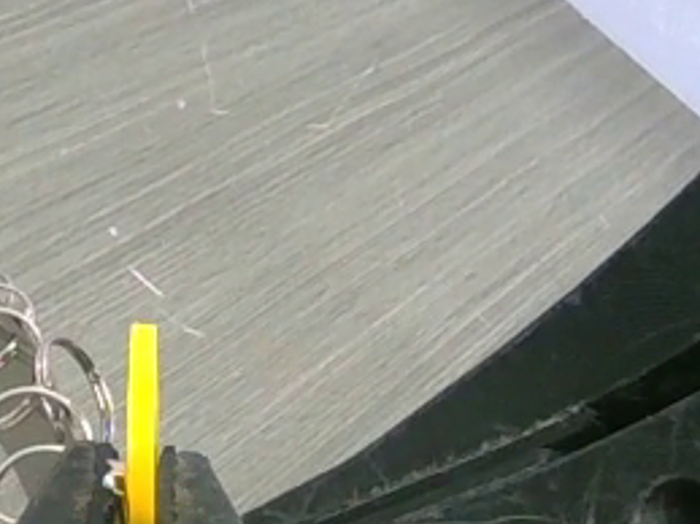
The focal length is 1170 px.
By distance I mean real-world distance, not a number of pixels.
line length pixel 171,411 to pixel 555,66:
350 mm
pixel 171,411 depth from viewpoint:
397 mm
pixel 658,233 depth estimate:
155 mm
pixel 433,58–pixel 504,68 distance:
44 mm
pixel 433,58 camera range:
613 mm
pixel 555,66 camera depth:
662 mm
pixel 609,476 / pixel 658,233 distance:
31 mm
